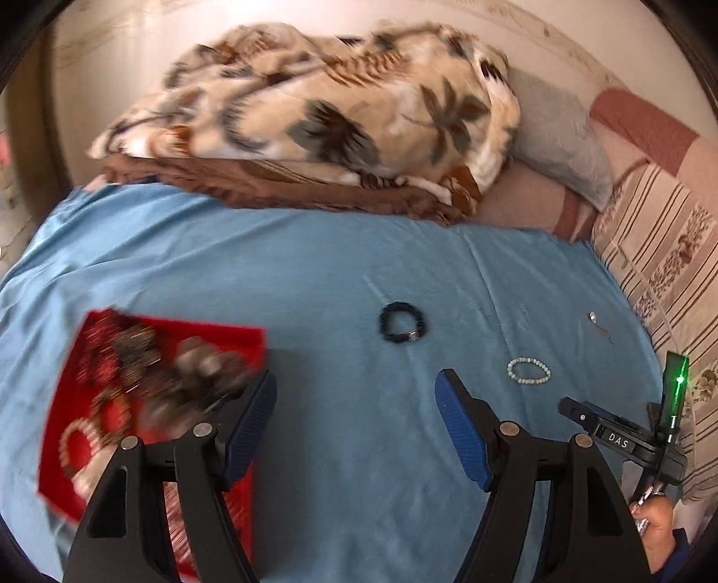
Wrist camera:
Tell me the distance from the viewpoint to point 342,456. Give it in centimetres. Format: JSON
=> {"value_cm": 21.1}
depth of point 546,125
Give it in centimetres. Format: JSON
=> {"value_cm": 37.3}
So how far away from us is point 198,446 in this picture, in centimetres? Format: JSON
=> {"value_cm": 6.0}
